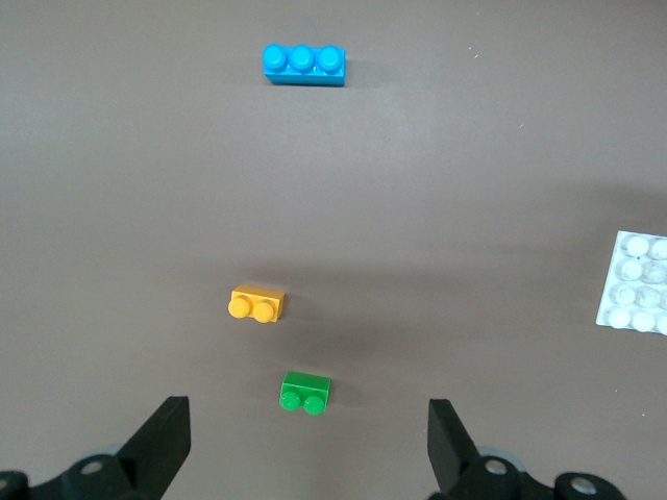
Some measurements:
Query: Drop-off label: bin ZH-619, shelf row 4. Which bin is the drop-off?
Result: The drop-off is bin ZH-619.
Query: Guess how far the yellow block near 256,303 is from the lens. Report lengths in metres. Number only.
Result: 0.511
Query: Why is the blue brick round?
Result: The blue brick isn't round; it's rectangular with studs on it.
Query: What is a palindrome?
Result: A palindrome is a word or phrase that reads the same forwards and backwards.
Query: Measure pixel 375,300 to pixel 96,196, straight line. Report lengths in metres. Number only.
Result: 0.403
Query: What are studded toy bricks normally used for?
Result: Building toy models
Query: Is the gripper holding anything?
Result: No, the gripper is open and isn't holding or touching anything.
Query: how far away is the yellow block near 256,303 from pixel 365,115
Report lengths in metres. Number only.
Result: 0.275
